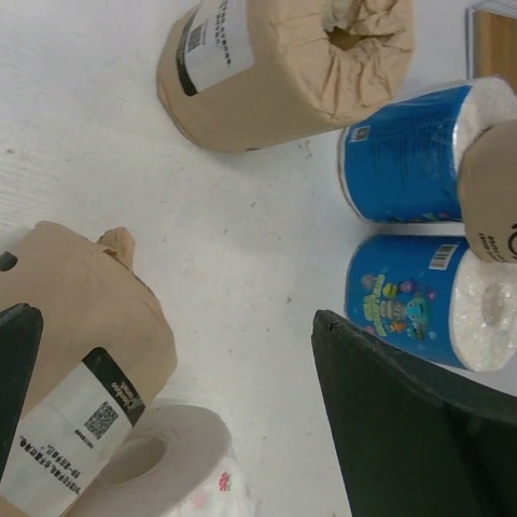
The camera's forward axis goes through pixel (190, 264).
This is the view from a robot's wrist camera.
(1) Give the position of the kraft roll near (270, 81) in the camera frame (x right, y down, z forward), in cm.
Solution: (4.2, -9.6, 24.4)
